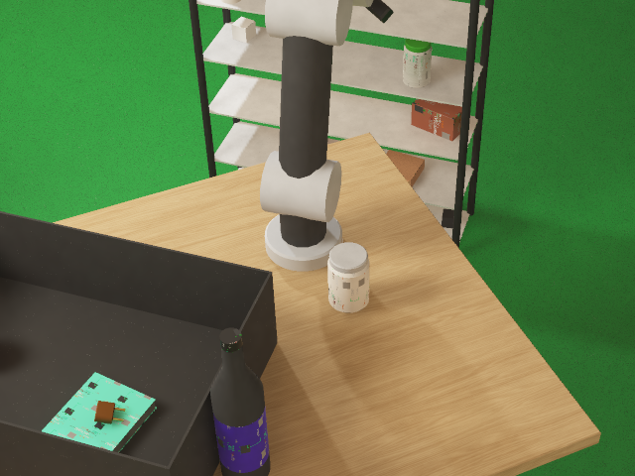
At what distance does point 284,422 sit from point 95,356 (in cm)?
35.3

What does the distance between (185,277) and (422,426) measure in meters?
0.463

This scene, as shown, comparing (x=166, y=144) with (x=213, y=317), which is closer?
(x=213, y=317)

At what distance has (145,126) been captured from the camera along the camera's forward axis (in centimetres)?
363.3

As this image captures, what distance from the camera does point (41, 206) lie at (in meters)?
3.349

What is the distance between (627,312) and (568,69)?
114.7cm

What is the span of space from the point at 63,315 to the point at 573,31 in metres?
2.610

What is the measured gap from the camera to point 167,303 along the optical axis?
1914 mm

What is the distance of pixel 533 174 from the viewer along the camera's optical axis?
3404mm

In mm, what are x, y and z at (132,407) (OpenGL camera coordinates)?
(-295, -270, -1767)

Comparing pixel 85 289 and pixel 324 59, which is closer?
pixel 324 59

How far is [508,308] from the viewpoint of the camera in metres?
2.990

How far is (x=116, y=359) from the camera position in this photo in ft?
6.133

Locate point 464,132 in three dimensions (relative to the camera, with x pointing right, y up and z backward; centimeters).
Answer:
(37.7, 27.0, -283.1)

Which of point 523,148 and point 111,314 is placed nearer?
point 111,314

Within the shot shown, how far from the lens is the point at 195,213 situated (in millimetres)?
2143

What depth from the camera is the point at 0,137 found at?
142.09 inches

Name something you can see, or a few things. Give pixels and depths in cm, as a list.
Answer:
- jar (348, 277): 187.3 cm
